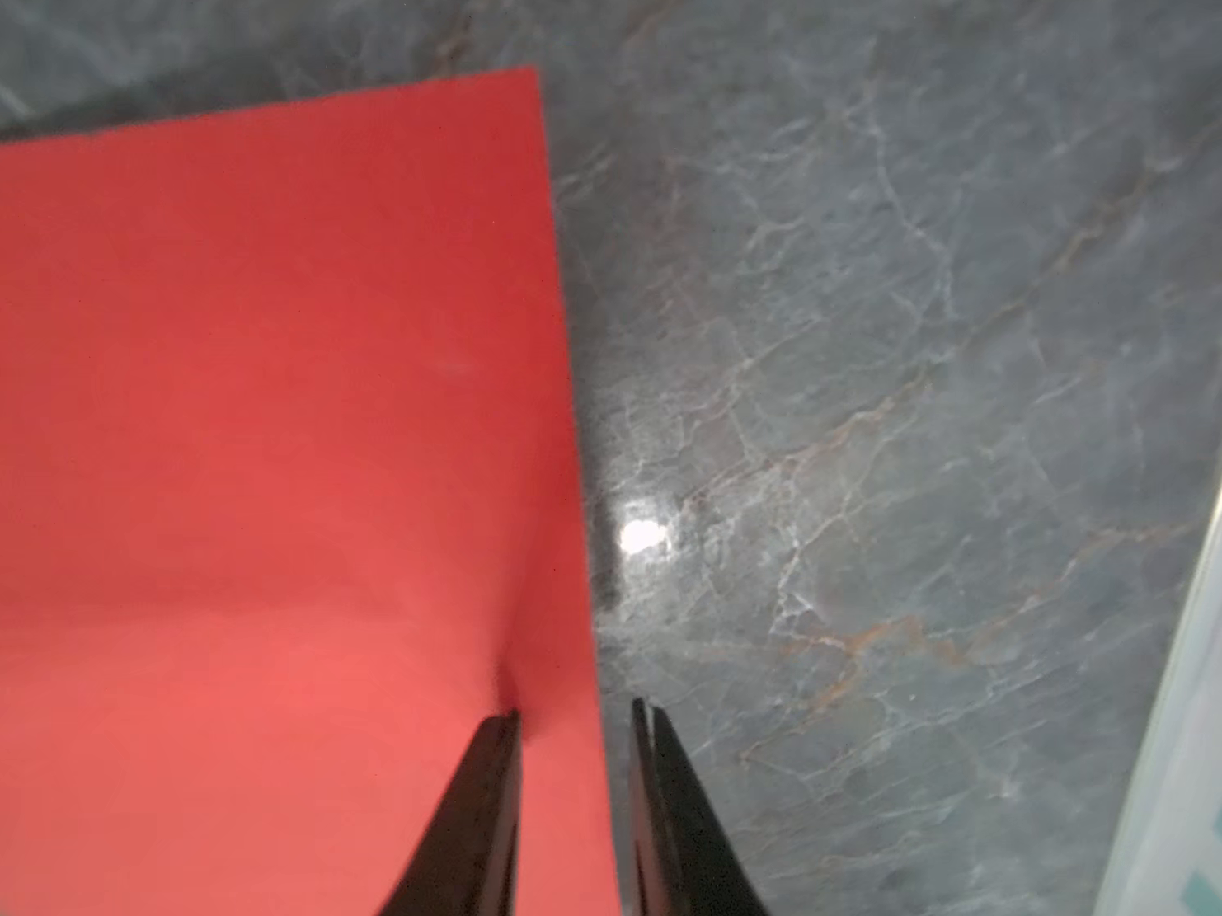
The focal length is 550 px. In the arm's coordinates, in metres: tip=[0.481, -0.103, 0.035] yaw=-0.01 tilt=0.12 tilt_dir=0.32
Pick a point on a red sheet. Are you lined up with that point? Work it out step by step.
Red sheet: at (185, 530)
Going straight down, the gripper lands at: (559, 672)
Offset right in the picture ≈ -0.060 m
Offset up in the picture ≈ 0.037 m
Picture right, in the arm's axes = (cos(yaw), sin(yaw)) = (cos(-0.01), sin(-0.01)) = (1.000, -0.010)
Picture up, in the arm's axes = (-sin(yaw), cos(yaw)) = (0.010, 1.000)
Move = offset right · picture right + offset up · picture up = -0.060 · (1.000, -0.010) + 0.037 · (0.010, 1.000) = (-0.060, 0.038) m
Goal = tip + move = (0.481, -0.103) + (-0.060, 0.038) = (0.421, -0.065) m
Distance to move = √((-0.060)² + 0.038²) = 0.071 m
Lined up (within 0.02 m)? 0.071 ≥ 0.02, so no
